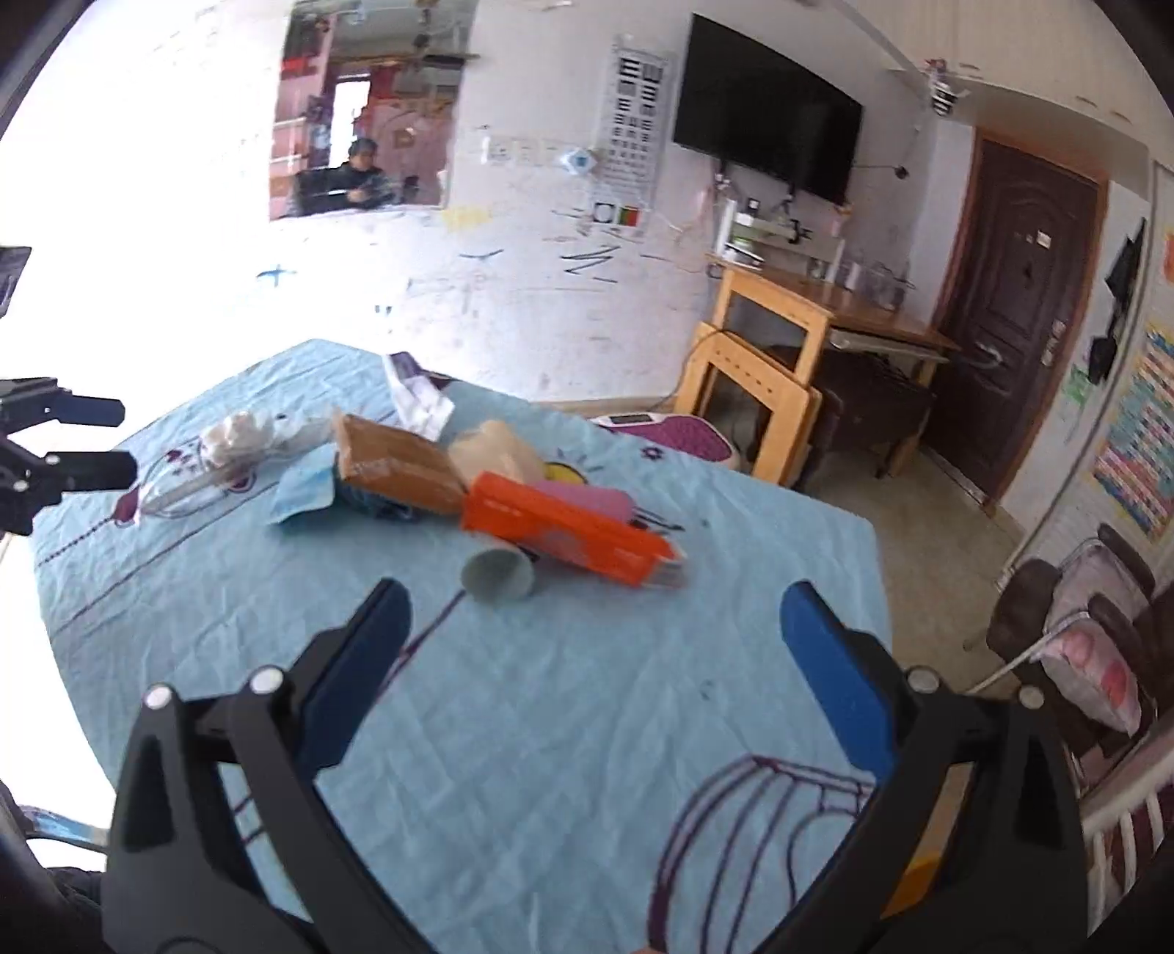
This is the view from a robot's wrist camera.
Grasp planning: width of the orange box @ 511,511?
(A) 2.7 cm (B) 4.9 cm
(A)
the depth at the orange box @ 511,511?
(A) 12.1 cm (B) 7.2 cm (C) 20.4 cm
(C)
